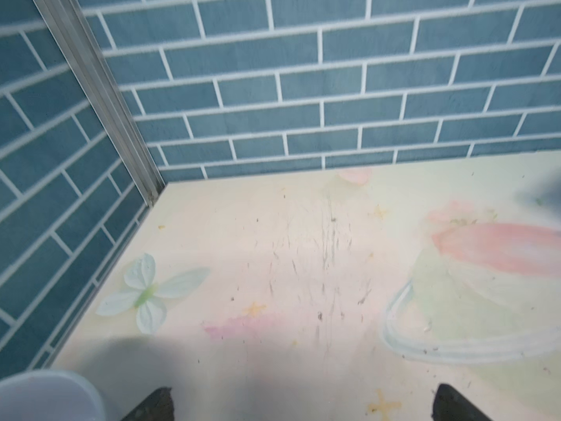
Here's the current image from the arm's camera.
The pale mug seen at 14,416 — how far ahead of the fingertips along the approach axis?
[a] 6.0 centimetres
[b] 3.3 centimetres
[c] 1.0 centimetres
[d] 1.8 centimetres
b
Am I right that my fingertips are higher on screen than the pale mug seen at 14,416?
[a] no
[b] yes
b
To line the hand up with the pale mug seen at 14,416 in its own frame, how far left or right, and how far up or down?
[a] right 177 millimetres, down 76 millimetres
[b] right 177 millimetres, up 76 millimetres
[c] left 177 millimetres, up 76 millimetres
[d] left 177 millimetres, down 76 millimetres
d
